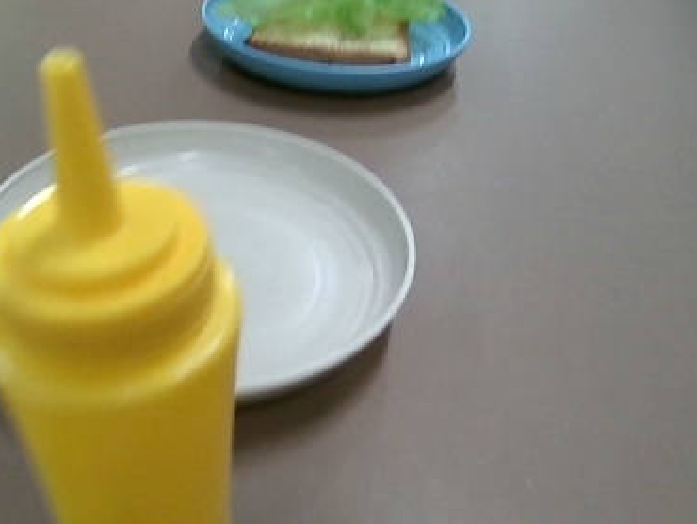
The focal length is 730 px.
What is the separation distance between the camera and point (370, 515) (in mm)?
252

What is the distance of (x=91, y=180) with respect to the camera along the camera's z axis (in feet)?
0.33

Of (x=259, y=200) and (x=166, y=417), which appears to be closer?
(x=166, y=417)

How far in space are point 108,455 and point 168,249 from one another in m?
0.04

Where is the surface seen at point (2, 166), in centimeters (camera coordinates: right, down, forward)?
(-19.5, -5.4, 39.4)

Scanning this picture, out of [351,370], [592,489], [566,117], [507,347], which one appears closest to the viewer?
[592,489]

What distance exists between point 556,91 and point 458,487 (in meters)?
0.36

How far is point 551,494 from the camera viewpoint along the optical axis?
0.27 m

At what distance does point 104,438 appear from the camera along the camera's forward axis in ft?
0.38

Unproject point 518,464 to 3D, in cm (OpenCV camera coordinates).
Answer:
(6.3, 7.6, 27.9)

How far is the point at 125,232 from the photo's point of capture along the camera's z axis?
111 mm

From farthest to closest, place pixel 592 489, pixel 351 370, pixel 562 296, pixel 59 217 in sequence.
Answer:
pixel 562 296 → pixel 351 370 → pixel 592 489 → pixel 59 217

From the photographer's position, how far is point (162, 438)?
0.12m

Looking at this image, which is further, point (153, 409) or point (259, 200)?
point (259, 200)

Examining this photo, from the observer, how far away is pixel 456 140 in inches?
18.59

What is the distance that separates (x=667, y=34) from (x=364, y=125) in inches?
13.03

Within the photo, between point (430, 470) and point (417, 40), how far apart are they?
14.89 inches

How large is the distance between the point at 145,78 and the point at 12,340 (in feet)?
1.37

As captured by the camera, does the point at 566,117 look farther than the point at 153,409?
Yes

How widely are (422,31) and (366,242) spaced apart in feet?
0.92

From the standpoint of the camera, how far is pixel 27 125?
43.2 cm

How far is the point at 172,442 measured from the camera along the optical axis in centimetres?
12.0

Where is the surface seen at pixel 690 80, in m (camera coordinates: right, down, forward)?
(0.253, -0.135, 0.585)
